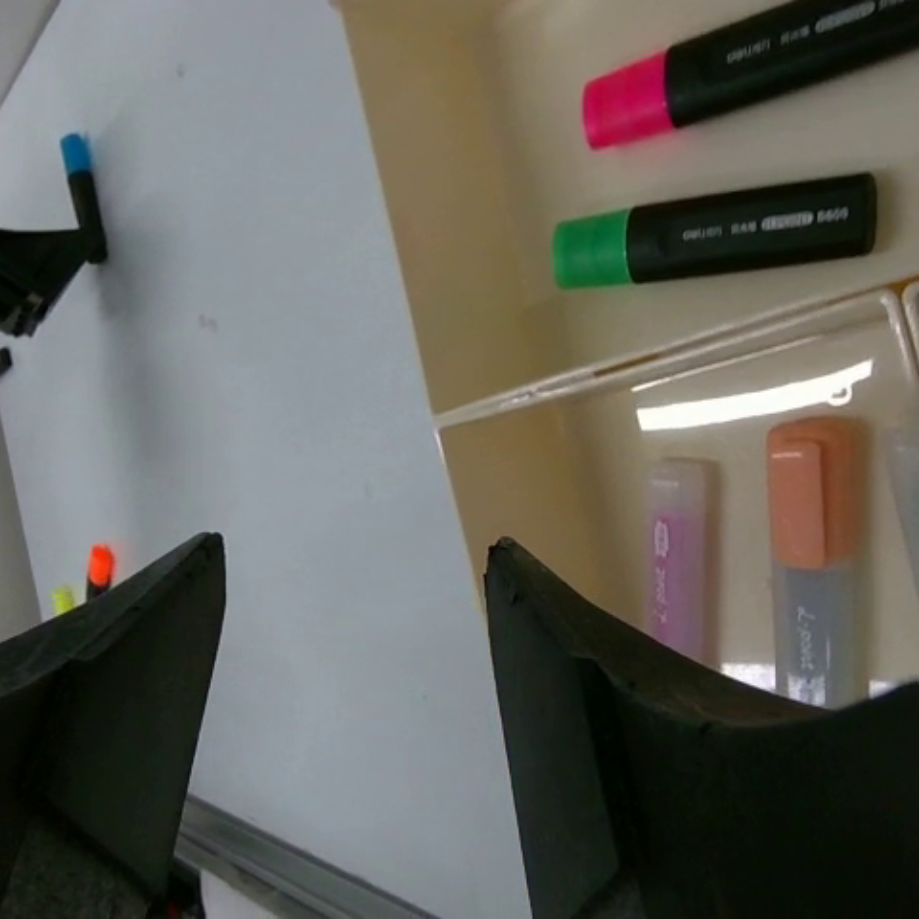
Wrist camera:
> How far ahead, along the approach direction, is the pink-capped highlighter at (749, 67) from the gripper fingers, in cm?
15.7
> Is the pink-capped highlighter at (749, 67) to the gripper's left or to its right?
right
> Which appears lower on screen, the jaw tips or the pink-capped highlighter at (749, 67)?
the jaw tips
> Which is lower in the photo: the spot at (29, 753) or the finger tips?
the spot at (29, 753)
